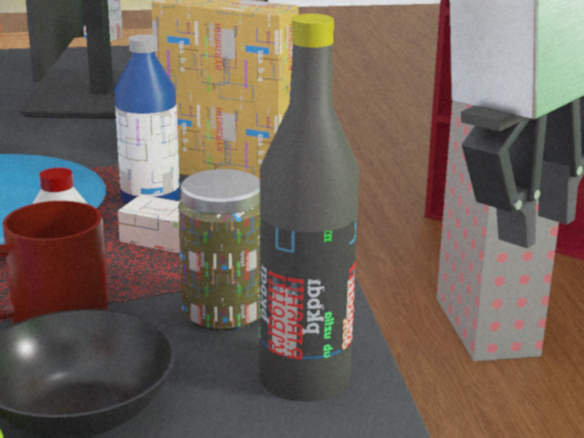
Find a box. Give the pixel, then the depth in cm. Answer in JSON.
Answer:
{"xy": [225, 78], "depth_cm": 118.9}

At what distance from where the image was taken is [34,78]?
4.010 feet

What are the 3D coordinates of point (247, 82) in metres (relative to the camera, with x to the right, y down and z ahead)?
(-0.051, -0.157, 1.180)

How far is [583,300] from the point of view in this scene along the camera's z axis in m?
2.577

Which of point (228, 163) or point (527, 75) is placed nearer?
point (527, 75)

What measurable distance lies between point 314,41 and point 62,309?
329 millimetres

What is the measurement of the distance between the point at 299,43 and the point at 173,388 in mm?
303

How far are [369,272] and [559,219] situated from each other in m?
2.173

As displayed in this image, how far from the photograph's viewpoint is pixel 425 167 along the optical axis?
340.4cm

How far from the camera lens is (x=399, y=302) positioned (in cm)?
255.6

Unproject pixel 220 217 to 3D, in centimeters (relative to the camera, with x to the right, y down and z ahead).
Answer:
(-6.1, -0.1, 87.2)

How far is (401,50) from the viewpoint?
15.625 feet

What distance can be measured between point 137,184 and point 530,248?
1260 millimetres

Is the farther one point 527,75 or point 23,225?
point 23,225

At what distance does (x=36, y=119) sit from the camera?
1.448 metres

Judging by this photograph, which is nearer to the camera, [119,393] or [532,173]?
[532,173]

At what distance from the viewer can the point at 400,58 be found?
4632mm

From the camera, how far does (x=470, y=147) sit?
481 millimetres
